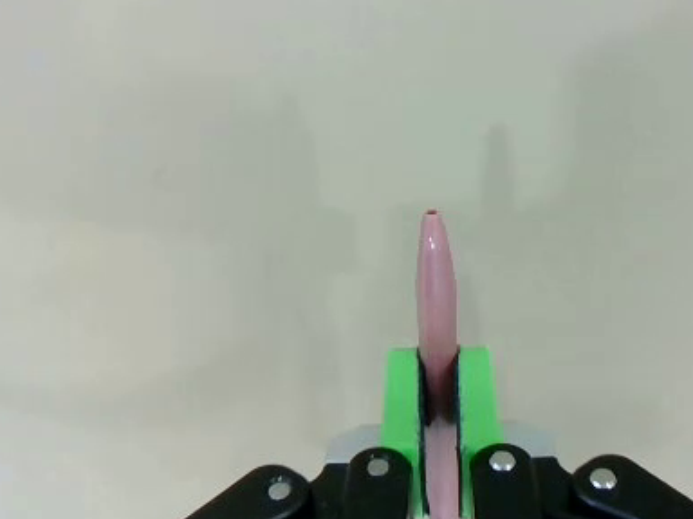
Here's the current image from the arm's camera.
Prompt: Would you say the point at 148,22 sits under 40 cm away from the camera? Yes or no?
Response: yes

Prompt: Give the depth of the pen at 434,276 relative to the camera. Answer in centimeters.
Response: Estimated at 13.6 cm.

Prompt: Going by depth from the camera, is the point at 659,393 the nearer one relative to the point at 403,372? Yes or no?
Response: no

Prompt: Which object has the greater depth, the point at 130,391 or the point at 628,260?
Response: That would be the point at 130,391.

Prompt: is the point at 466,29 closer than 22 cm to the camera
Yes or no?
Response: yes

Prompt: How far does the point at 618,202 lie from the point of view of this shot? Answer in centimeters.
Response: The depth is 17.7 cm.

